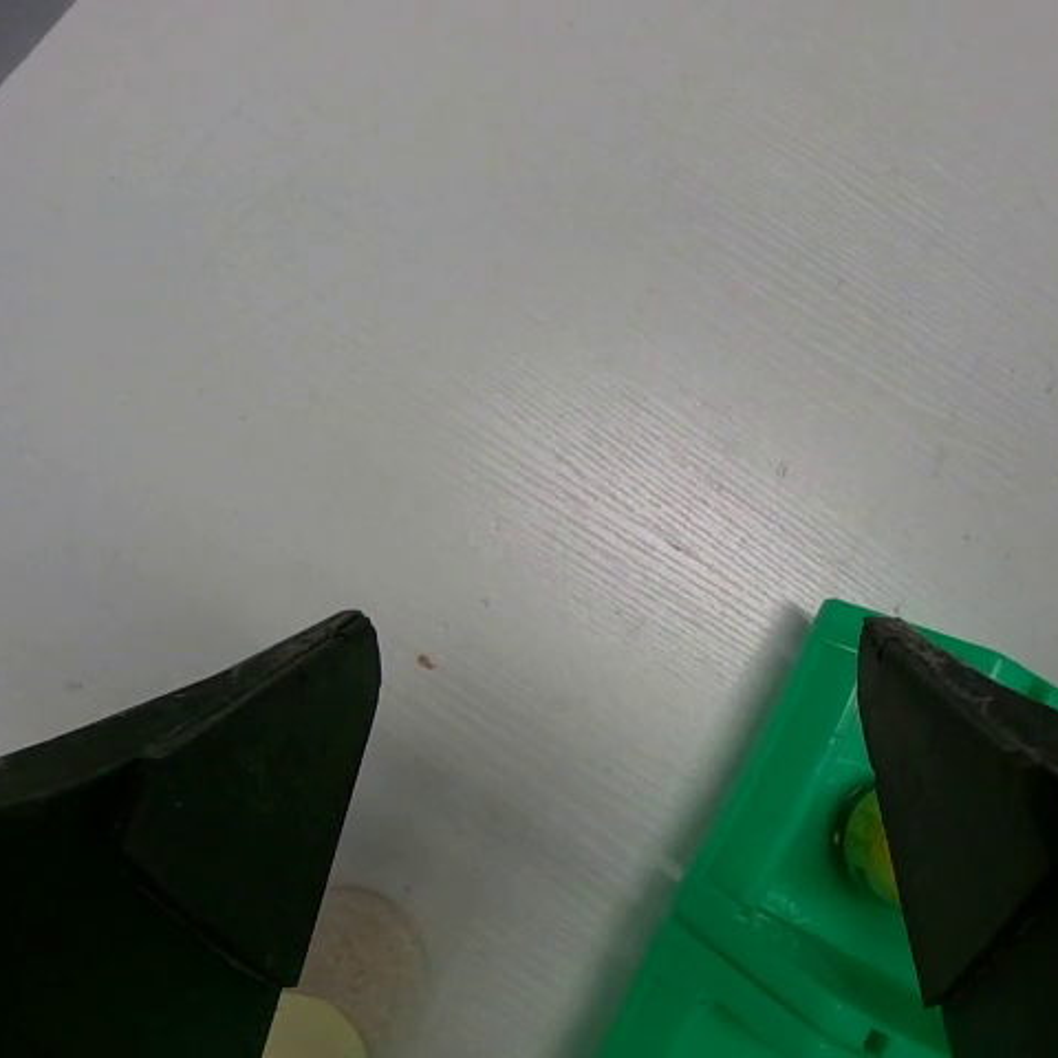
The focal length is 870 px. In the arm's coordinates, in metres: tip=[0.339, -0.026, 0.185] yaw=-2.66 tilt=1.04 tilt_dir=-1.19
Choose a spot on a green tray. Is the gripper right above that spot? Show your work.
Green tray: pixel (776, 959)
Going straight down, the gripper lands at: (553, 651)
Offset right in the image: about 0.065 m
Offset up in the image: about -0.092 m
Image right, in the arm's axes = (cos(yaw), sin(yaw)) = (cos(-2.66), sin(-2.66)) = (-0.886, -0.463)
Image up, in the arm's axes = (-sin(yaw), cos(yaw)) = (0.463, -0.886)
Move = offset right * image right + offset up * image up = 0.065 * (-0.886, -0.463) + (-0.092) * (0.463, -0.886) = (-0.100, 0.051) m
Target = tip + move = (0.339, -0.026) + (-0.100, 0.051) = (0.239, 0.025) m
Length of the move = sqrt((-0.100)^2 + 0.051^2) = 0.112 m
Lined up (within 0.02 m)? 0.112 >= 0.02, so no
